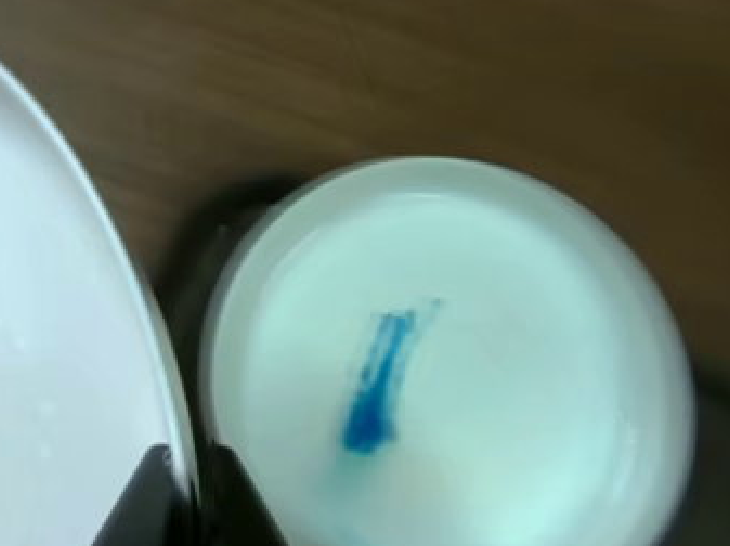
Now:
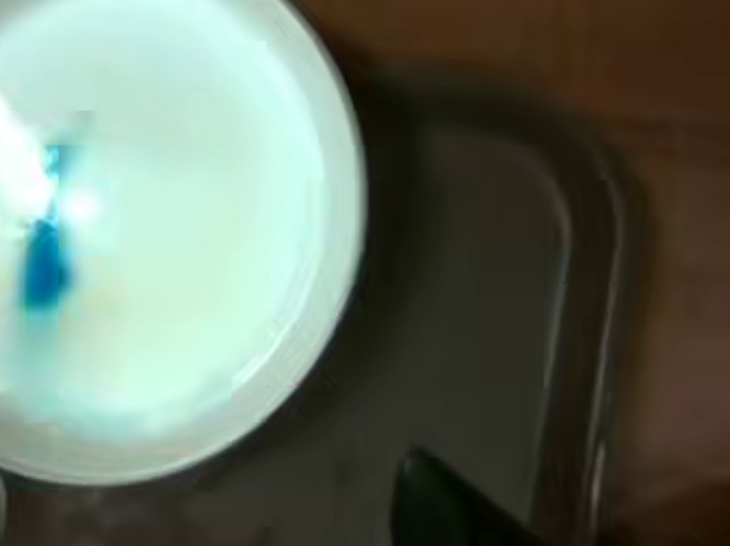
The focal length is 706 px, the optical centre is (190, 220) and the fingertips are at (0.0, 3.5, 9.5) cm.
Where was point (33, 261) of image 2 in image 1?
[361, 409]
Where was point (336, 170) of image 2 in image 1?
[646, 441]
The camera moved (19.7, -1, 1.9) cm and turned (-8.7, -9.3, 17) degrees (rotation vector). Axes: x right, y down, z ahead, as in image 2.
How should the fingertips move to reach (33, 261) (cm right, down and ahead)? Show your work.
Match in image 1: (361, 409)
Lens distortion: small
With the camera's turn undone = (361, 409) rotated by (8.7, 9.3, -17) degrees = (516, 230)
Shift in x = 516 - 33 = 483 px
Pixels from centre = 516 - 190 = 326 px
Depth = (focal length · move right - pixels from centre · move ahead) / shift = (706 · 19.7 - 326 · 1.9) / 483 = (13908.2 - 619.4) / 483 = 13288.8 / 483 = 27.5 cm
Right of the camera = (x - centre x) · depth / focal length = (33 - 190) · 27.5 / 706 = -6.1 cm
Down from the camera = (y - centre y) · depth / focal length = (261 - 220) · 27.5 / 706 = 1.6 cm
From the fingertips = (right, down, depth) - fingertips = (-6.1, 1.6, 27.5) - (0.0, 3.5, 9.5) = (-6.1, -1.9, 18.0) cm
Between the fingers? no
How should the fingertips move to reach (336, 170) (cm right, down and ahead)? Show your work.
Match in image 1: (646, 441)
Lens distortion: small
With the camera's turn undone = (646, 441) rotated by (8.7, 9.3, -17) degrees = (851, 176)
Shift in x = 851 - 336 = 515 px
Pixels from centre = 851 - 190 = 661 px
Depth = (focal length · move right - pixels from centre · move ahead) / shift = (706 · 19.7 - 661 · 1.9) / 515 = (13908.2 - 1255.9) / 515 = 12652.3 / 515 = 24.6 cm
Right of the camera = (x - centre x) · depth / focal length = (336 - 190) · 24.6 / 706 = 5.1 cm
Down from the camera = (y - centre y) · depth / focal length = (170 - 220) · 24.6 / 706 = -1.7 cm
From the fingertips = (right, down, depth) - fingertips = (5.1, -1.7, 24.6) - (0.0, 3.5, 9.5) = (5.1, -5.2, 15.1) cm
Between the fingers? no
